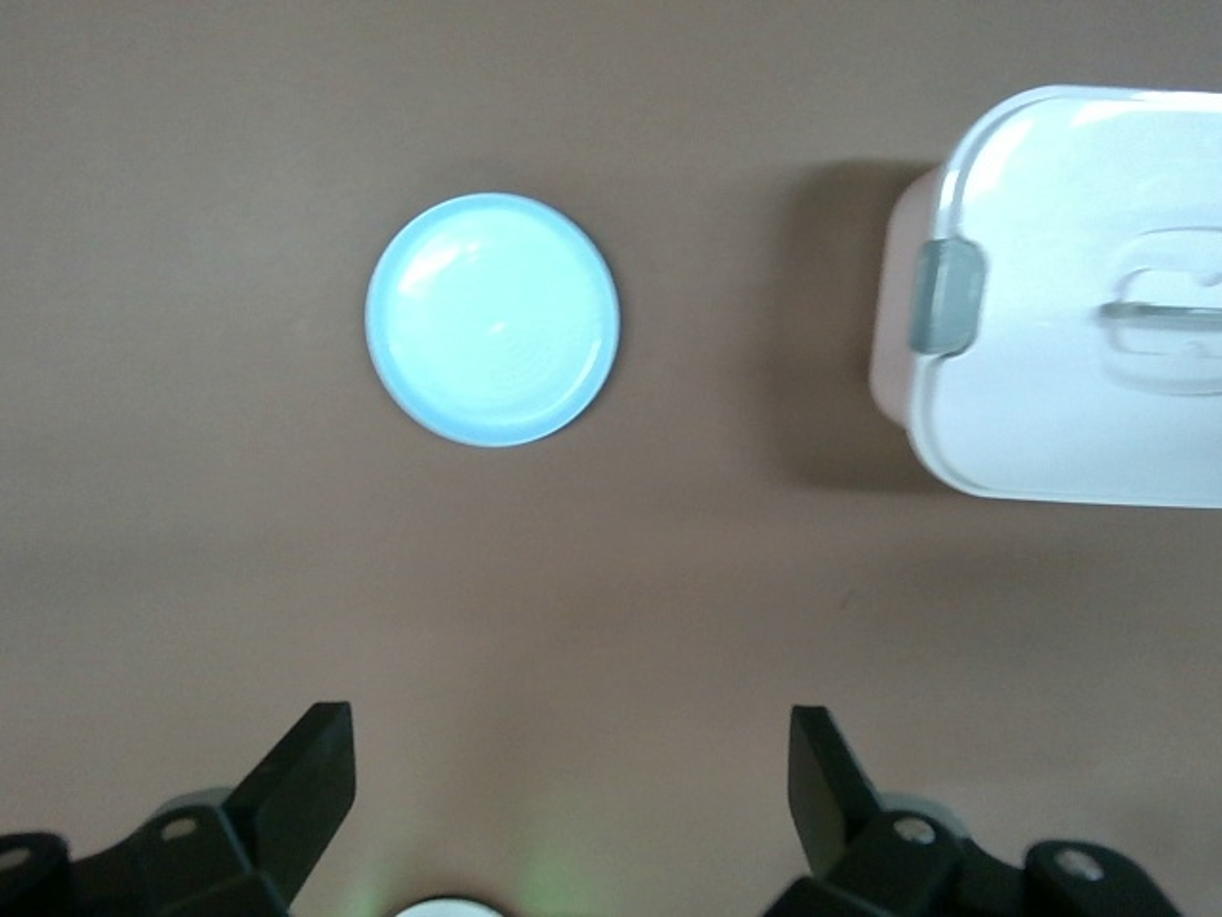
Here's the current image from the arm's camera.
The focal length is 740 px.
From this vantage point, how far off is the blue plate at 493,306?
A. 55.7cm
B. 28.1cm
A
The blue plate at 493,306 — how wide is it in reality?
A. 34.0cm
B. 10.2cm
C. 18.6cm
C
